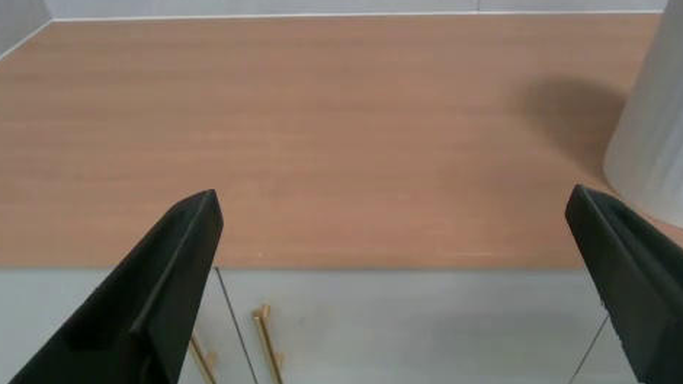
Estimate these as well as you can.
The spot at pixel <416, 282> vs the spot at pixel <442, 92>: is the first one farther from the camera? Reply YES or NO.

NO.

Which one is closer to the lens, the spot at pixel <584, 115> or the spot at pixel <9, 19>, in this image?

The spot at pixel <584, 115>.

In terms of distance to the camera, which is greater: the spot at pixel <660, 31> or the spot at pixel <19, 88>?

The spot at pixel <19, 88>.

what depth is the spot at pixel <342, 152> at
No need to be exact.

~52 cm.

